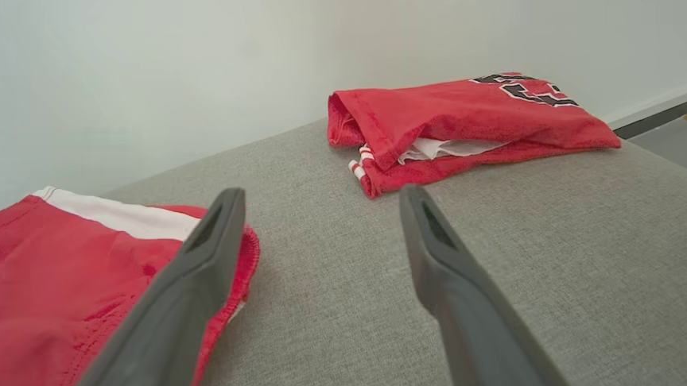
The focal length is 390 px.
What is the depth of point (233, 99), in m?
0.597
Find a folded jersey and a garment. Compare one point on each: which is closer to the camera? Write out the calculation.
Folded jersey: pixel (462, 118), depth ≈ 29.2 cm
Garment: pixel (25, 301), depth ≈ 23.4 cm
Depths: 23.4 < 29.2
Closer: garment
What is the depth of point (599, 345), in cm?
18.2
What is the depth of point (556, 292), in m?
0.209
